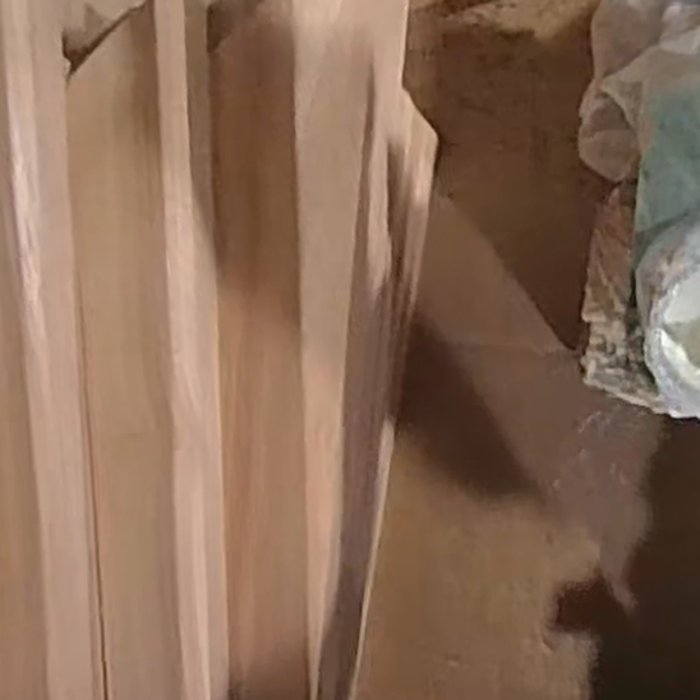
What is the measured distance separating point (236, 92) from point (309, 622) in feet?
0.824

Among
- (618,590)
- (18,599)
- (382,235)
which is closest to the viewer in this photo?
(18,599)

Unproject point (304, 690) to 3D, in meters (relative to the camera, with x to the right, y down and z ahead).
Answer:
(-0.022, 0.167, 0.457)

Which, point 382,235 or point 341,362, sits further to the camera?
point 382,235

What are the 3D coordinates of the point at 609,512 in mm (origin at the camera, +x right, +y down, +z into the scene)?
(167, 105, 589)

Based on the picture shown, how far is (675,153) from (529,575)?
30.6 centimetres

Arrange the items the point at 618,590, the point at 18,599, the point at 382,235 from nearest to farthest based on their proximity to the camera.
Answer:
the point at 18,599 → the point at 382,235 → the point at 618,590

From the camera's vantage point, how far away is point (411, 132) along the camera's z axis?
21.56 inches

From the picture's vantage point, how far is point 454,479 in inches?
23.74

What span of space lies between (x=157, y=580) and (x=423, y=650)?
0.800 feet

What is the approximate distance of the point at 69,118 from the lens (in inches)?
16.97

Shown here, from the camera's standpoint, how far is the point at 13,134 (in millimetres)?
408

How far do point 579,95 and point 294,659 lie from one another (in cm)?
37.3

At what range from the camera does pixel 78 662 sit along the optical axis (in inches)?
17.23

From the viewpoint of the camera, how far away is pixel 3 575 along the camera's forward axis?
1.381 ft

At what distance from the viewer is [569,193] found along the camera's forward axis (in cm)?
59.7

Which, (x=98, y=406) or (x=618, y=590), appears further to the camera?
(x=618, y=590)

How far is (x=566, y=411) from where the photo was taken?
58.5cm

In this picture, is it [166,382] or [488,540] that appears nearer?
[166,382]

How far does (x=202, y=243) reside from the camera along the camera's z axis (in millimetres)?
433

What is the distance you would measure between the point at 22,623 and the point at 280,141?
24.2 centimetres

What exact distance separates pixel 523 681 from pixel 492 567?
82 mm

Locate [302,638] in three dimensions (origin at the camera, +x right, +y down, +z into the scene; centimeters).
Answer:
(-2.3, 14.0, 45.3)
